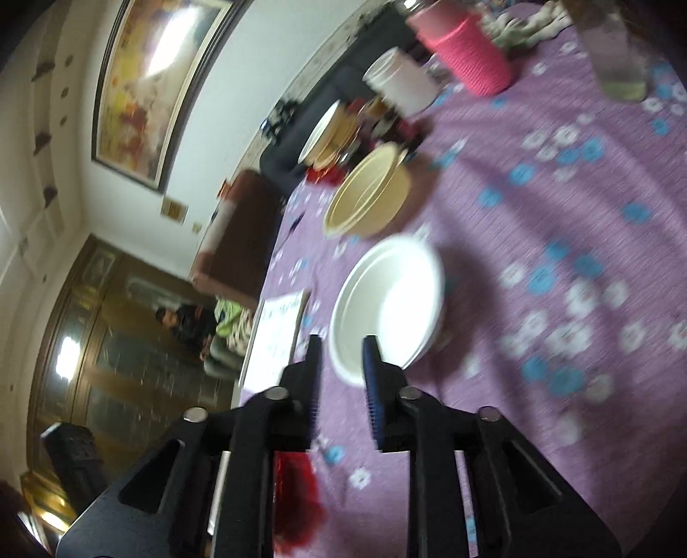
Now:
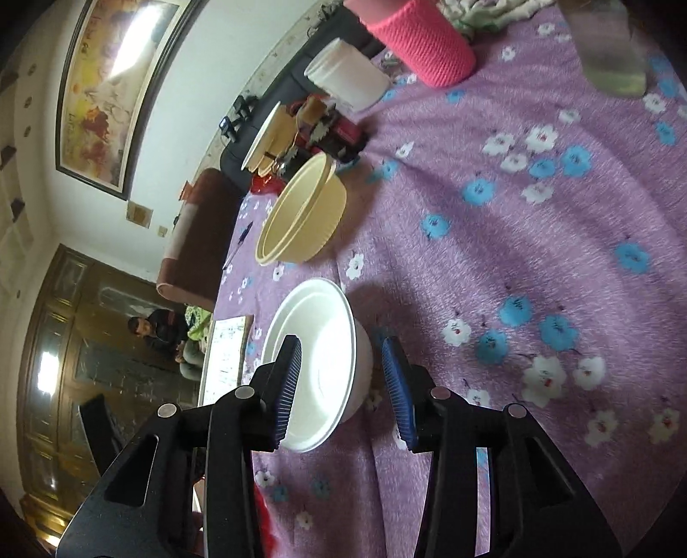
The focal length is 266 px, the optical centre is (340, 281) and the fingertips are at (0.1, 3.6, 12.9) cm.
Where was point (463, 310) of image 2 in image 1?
[517, 256]
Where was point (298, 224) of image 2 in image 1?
[372, 199]
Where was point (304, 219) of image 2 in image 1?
[378, 194]
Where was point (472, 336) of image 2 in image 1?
[526, 275]
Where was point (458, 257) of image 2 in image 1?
[508, 220]
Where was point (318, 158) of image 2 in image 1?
[386, 147]
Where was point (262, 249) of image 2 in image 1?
[331, 222]
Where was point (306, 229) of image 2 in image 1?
[379, 202]
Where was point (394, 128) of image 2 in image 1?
[447, 128]
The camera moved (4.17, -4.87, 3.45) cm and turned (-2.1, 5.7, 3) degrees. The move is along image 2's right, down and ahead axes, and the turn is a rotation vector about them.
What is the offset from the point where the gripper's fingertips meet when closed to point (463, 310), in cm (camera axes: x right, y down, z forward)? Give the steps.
Match in image 1: (517, 256)
Lens distortion: too large to triangulate
Depth by eye ≈ 14.7 cm
Right of the camera ≈ 7.4 cm
Down from the camera ≈ 1.7 cm
From the fingertips = (right, down, depth) - fingertips = (7.4, 1.7, 14.7) - (0.1, 3.6, 12.9) = (7.3, -1.9, 1.8) cm
Between the fingers? no
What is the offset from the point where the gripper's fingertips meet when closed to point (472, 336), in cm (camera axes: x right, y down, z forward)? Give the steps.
Match in image 1: (526, 275)
Lens distortion: too large to triangulate
Depth by eye ≈ 13.7 cm
Right of the camera ≈ 7.6 cm
Down from the camera ≈ 3.2 cm
From the fingertips = (right, down, depth) - fingertips = (7.6, 3.2, 13.7) - (0.1, 3.6, 12.9) = (7.5, -0.4, 0.8) cm
Between the fingers? no
